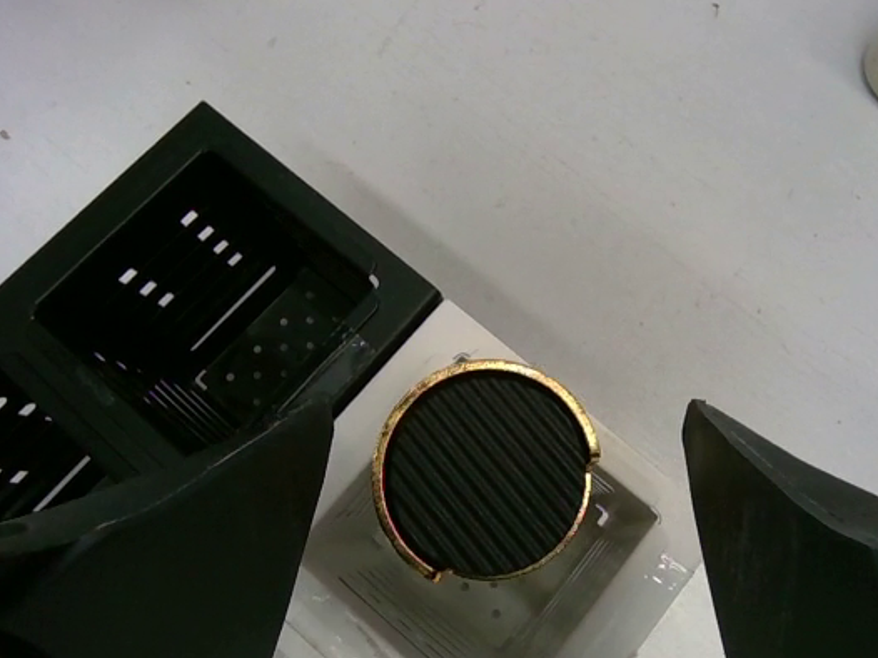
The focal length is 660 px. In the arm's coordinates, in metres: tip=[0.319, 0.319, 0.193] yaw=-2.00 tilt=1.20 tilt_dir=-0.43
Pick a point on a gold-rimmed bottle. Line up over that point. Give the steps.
Gold-rimmed bottle: pixel (484, 471)
Where the gripper would land: (505, 420)
Error right in the image ≈ -0.003 m
Error up in the image ≈ -0.015 m
Image right, in the arm's axes = (cos(yaw), sin(yaw)) = (cos(-2.00), sin(-2.00)) = (-0.416, -0.909)
Image up, in the arm's axes = (-sin(yaw), cos(yaw)) = (0.909, -0.416)
Move = error right × image right + error up × image up = -0.003 × (-0.416, -0.909) + (-0.015) × (0.909, -0.416) = (-0.012, 0.009) m
New position = tip + move = (0.319, 0.319) + (-0.012, 0.009) = (0.307, 0.328) m
Distance to move = √((-0.012)² + 0.009²) = 0.015 m
Lined up before the move (within 0.02 m)? 0.015 < 0.02, so yes
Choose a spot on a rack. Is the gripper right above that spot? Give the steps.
Rack: pixel (317, 206)
Where the gripper would land: (505, 420)
Error right in the image ≈ -0.063 m
Error up in the image ≈ 0.075 m
Image right, in the arm's axes = (cos(yaw), sin(yaw)) = (cos(-2.00), sin(-2.00)) = (-0.416, -0.909)
Image up, in the arm's axes = (-sin(yaw), cos(yaw)) = (0.909, -0.416)
Move = error right × image right + error up × image up = -0.063 × (-0.416, -0.909) + 0.075 × (0.909, -0.416) = (0.094, 0.026) m
New position = tip + move = (0.319, 0.319) + (0.094, 0.026) = (0.413, 0.345) m
Distance to move = √(0.094² + 0.026²) = 0.098 m
Lined up (within 0.02 m)? 0.098 ≥ 0.02, so no
